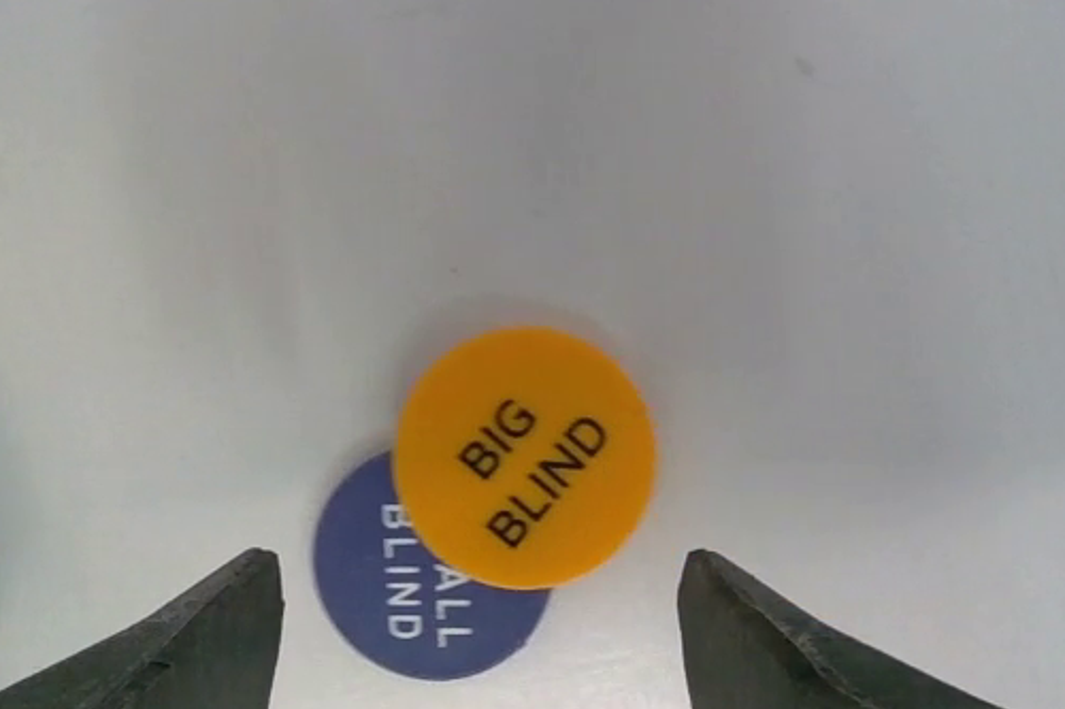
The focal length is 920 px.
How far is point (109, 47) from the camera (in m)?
0.168
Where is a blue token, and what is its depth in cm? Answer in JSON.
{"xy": [424, 620], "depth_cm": 18.0}
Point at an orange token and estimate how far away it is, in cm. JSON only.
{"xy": [525, 431], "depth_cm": 16.8}
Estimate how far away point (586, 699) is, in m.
0.184
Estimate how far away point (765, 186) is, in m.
0.161
